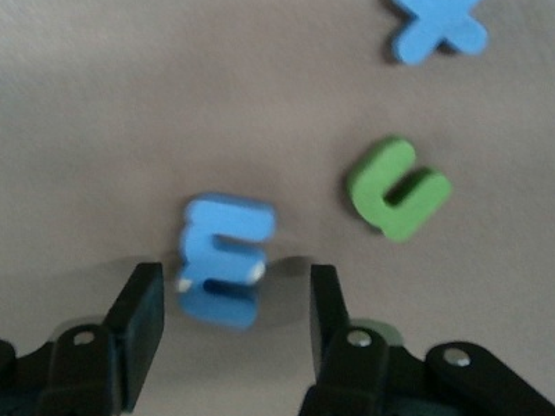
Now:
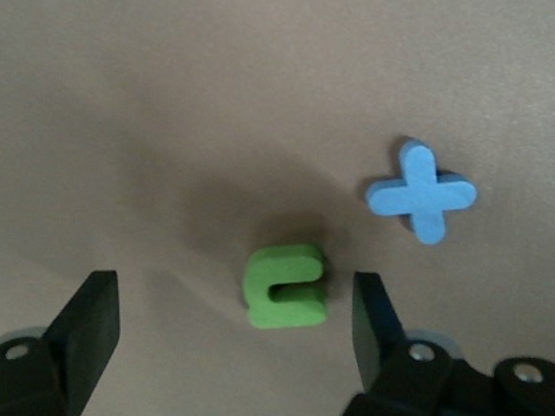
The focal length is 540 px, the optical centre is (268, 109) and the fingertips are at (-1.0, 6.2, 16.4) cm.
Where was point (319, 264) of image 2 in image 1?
[406, 143]
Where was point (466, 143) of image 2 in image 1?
out of view
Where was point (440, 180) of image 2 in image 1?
out of view
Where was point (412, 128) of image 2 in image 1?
out of view
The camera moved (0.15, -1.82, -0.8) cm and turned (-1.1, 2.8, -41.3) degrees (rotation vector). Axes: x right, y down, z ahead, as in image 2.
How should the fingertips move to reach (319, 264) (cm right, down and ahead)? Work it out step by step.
Same point in image 1: (406, 143)
Lens distortion: small
Without the rotation = (406, 143) rotated by (1.1, -2.8, 41.3) degrees = (328, 206)
Parallax in y = 206 - 264 = -58 px
Pixels from centre = 206 - 109 = 97 px
Depth = (focal length * move down - pixels from centre * move ahead) / parallax = (540 * (-1.82) - 97 * (-0.8)) / (-58) = (-982.8 - (-77.6)) / (-58) = -905.2 / (-58) = 15.6 cm
Right of the camera = (x - centre x) * depth / focal length = (319 - 268) * 15.6 / 540 = 1.5 cm
Down from the camera = (y - centre y) * depth / focal length = (264 - 109) * 15.6 / 540 = 4.5 cm
From the fingertips = (right, down, depth) - fingertips = (1.5, 4.5, 15.6) - (-1.0, 6.2, 16.4) = (2.5, -1.7, -0.8) cm
Between the fingers? maybe
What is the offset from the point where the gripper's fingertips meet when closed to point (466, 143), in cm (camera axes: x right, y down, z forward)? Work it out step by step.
Same point in image 1: out of view, so can't triangulate
Depth ≈ 15.6 cm
Right of the camera = (x - centre x) * depth / focal length = (466 - 268) * 15.6 / 540 = 5.7 cm
Down from the camera = (y - centre y) * depth / focal length = (143 - 109) * 15.6 / 540 = 1.0 cm
From the fingertips = (right, down, depth) - fingertips = (5.7, 1.0, 15.6) - (-1.0, 6.2, 16.4) = (6.7, -5.2, -0.8) cm
Between the fingers? no
